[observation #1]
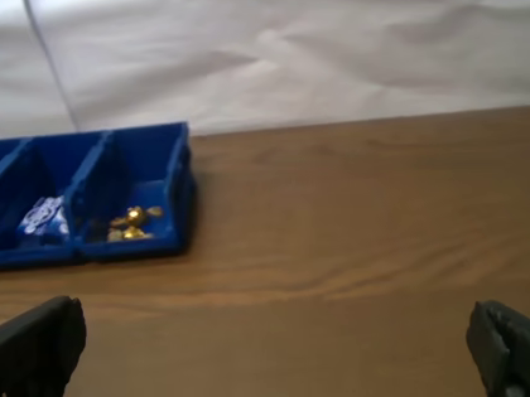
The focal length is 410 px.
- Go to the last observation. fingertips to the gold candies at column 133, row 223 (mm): 393
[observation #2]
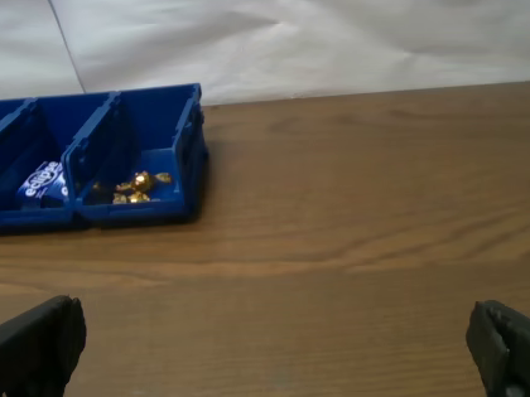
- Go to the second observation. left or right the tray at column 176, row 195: left
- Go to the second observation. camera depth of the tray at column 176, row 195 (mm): 370
